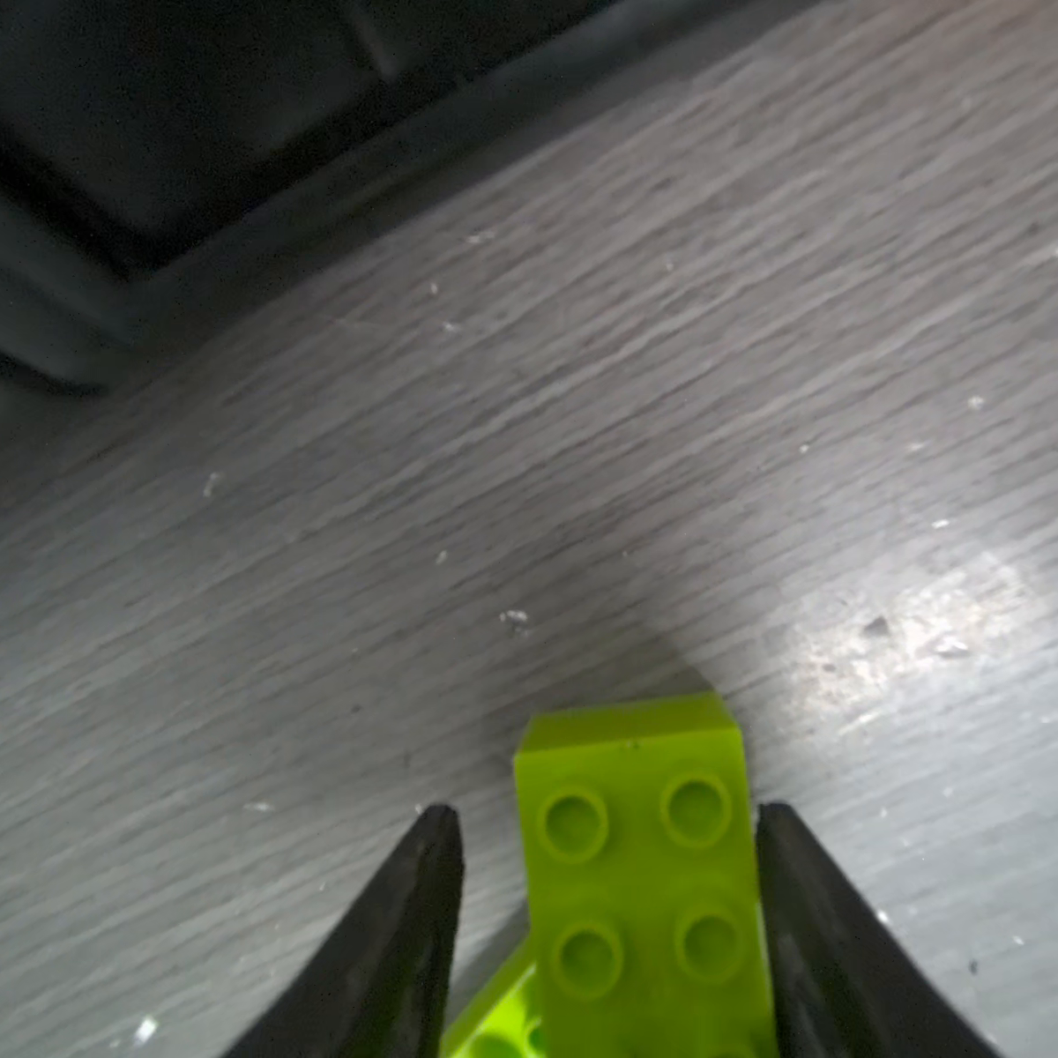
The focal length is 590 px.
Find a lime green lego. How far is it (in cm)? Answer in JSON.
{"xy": [629, 777], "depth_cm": 8.0}
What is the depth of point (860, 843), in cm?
10.4
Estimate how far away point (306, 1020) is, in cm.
5.4
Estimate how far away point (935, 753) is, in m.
0.100
